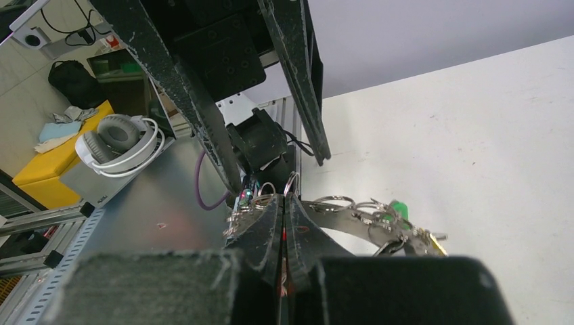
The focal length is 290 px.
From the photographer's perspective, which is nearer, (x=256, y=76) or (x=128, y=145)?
(x=256, y=76)

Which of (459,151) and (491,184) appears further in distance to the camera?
(459,151)

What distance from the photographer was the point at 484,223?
36.9 cm

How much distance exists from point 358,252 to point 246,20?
32.8cm

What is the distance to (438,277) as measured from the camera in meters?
0.031

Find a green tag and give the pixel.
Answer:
(400, 208)

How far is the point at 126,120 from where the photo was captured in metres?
0.764

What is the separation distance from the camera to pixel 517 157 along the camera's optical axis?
1.389ft

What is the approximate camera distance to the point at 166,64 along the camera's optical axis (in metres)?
0.135

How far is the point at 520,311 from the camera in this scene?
29.1cm

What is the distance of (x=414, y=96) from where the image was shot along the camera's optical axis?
1.978 feet

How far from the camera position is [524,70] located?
21.96 inches

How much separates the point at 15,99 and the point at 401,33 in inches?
110.99

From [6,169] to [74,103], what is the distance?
0.781m

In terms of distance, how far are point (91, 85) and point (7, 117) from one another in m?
0.644

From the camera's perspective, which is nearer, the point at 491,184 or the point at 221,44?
the point at 221,44

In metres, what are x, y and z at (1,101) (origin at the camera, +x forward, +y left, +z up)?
(2.120, 2.095, 0.461)

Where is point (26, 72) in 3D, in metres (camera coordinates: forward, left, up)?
(2.329, 2.099, 0.742)
